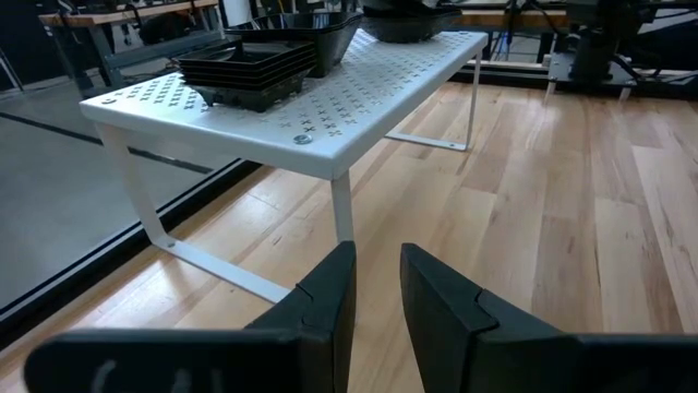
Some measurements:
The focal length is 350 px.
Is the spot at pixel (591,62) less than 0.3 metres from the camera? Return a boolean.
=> false
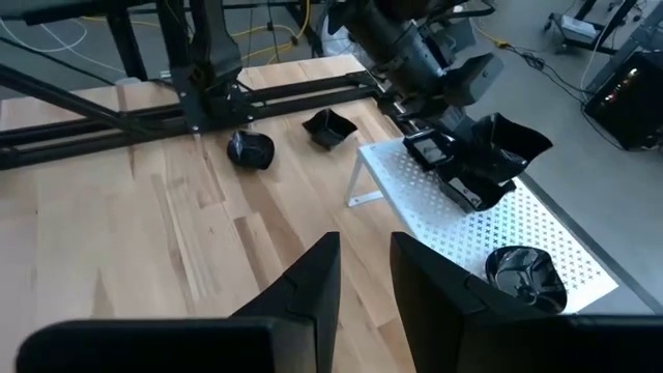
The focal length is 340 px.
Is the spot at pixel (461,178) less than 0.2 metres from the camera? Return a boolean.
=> false
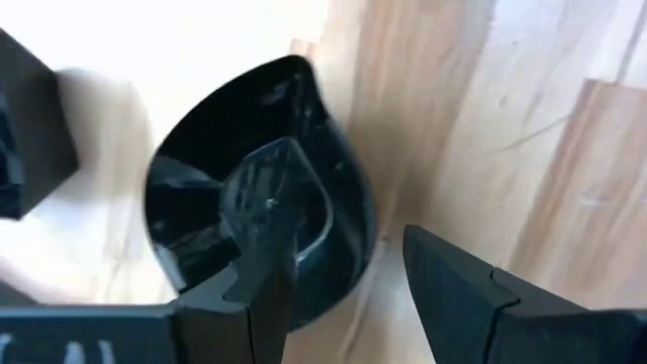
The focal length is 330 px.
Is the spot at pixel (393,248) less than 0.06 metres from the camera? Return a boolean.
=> false
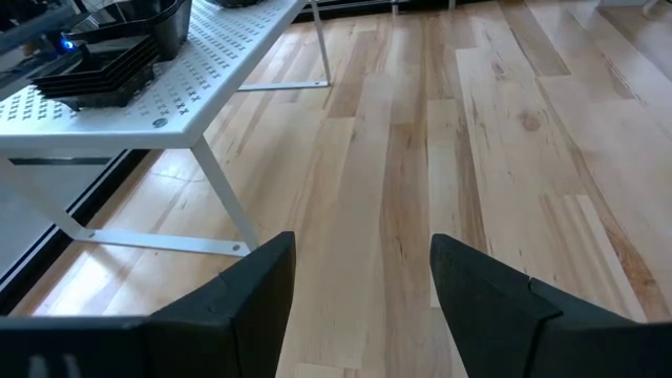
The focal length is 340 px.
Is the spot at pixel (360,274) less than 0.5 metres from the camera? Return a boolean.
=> true
